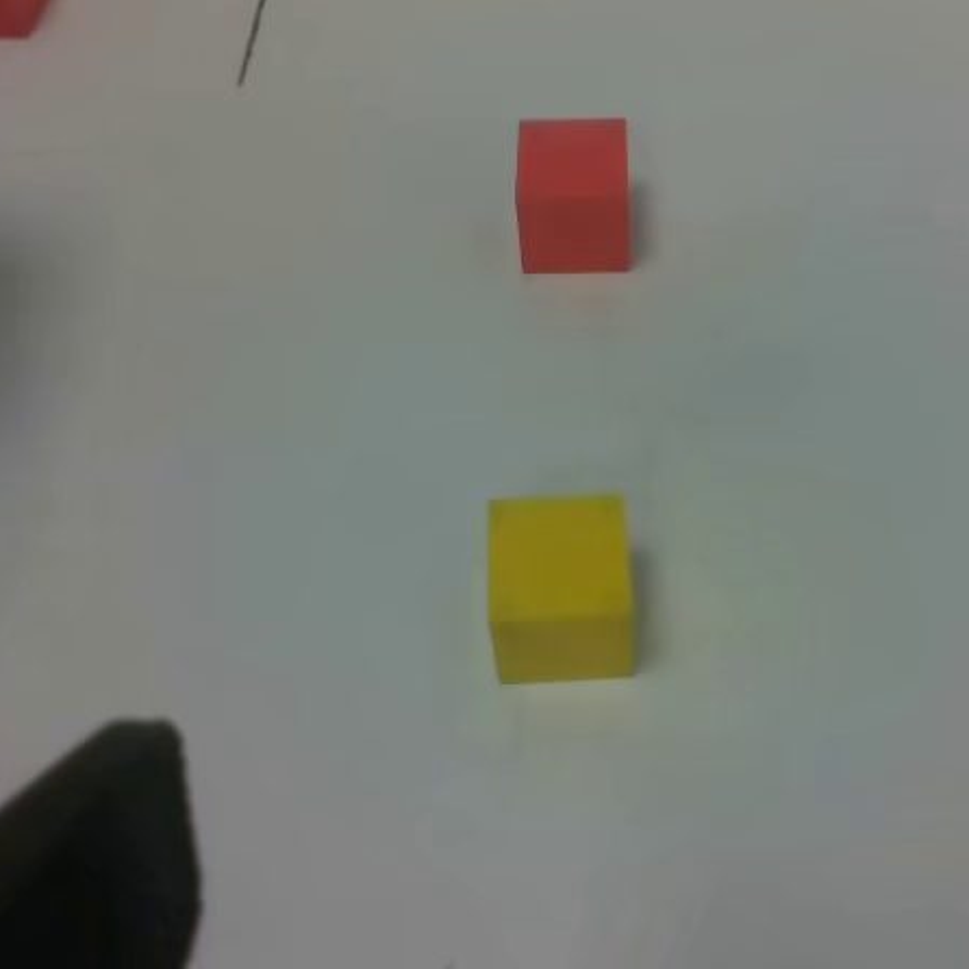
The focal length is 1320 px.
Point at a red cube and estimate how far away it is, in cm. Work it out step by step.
Pixel: (572, 192)
Endpoints: (573, 120), (573, 272)
Apparent size = 272 - 120 = 152 px
Real size ≈ 5.5 cm
Distance from the camera = focal length × real size / apparent size = 1320 × 5.5 / 152 = 47.8 cm
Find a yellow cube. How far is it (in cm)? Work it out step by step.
Pixel: (561, 589)
Endpoints: (558, 499), (565, 681)
Apparent size = √((565 - 558)² + (681 - 499)²) = 182 px
Real size ≈ 5.4 cm
Distance from the camera = focal length × real size / apparent size = 1320 × 5.4 / 182 = 39.2 cm
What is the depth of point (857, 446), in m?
0.446
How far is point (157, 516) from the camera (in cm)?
43.7
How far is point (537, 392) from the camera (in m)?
0.465
